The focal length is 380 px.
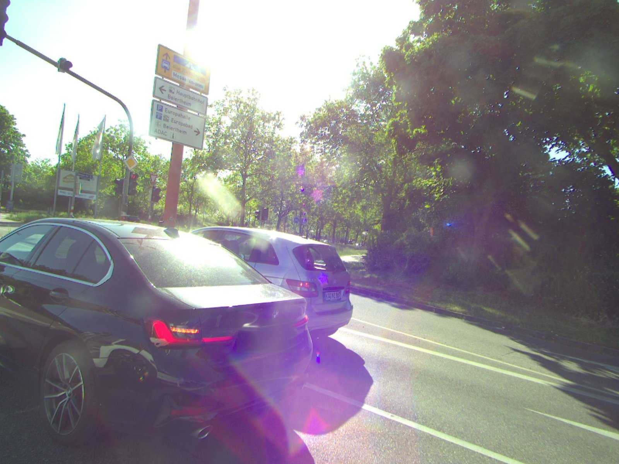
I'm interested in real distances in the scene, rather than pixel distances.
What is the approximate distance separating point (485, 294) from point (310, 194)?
20.0m

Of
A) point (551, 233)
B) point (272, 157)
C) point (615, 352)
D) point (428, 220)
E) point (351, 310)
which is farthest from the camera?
point (272, 157)

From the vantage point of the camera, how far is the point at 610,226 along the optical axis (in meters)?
13.5

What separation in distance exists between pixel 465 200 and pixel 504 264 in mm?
2673

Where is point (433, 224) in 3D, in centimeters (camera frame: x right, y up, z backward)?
(589, 35, -1829)

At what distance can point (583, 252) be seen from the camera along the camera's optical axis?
1347cm

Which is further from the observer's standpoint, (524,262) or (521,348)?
(524,262)

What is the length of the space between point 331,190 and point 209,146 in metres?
12.0

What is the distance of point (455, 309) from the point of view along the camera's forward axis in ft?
36.5

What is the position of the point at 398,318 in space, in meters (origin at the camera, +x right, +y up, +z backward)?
(2.21, -2.05, -9.44)

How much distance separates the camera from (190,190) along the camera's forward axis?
59157 mm

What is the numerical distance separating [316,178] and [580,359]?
23849 millimetres

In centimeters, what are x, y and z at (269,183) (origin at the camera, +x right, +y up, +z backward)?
(-348, 397, -3273)

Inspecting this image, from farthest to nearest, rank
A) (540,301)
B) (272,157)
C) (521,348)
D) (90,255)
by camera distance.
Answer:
(272,157) → (540,301) → (521,348) → (90,255)

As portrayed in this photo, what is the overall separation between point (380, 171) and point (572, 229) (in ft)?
64.2

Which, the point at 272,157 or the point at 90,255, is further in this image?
the point at 272,157

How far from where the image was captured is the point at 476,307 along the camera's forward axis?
11.7m

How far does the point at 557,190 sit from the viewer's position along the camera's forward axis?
1477 centimetres

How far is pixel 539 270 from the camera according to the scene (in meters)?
12.7

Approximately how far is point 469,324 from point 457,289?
13.4ft

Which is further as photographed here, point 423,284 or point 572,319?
point 423,284

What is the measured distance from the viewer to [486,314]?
10589 mm

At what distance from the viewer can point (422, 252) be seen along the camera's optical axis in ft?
50.6
